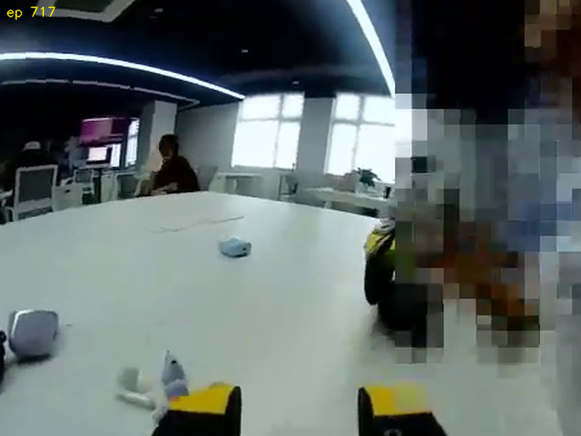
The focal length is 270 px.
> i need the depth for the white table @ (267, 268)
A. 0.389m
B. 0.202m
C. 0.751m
A.
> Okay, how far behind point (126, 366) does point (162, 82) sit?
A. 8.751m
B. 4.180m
B.
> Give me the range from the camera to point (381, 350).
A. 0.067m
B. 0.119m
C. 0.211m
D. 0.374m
C.
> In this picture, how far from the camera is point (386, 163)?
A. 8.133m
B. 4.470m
B.
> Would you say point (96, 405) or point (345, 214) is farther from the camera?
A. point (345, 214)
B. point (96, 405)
A.
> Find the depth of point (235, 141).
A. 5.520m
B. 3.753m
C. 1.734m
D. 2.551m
A.
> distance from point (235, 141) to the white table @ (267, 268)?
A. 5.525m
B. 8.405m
A.
